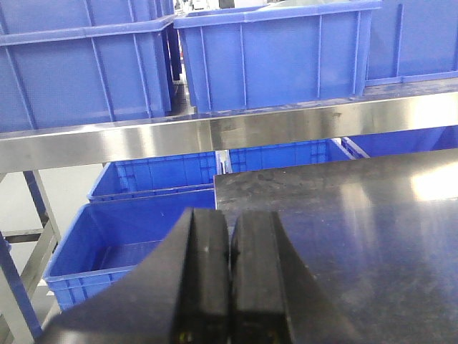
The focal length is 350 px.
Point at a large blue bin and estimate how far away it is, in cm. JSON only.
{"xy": [102, 71], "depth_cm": 60.6}
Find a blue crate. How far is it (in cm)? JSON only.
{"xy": [110, 236], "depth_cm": 117.8}
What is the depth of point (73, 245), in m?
0.98
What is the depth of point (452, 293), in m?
0.34
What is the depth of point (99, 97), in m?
0.63
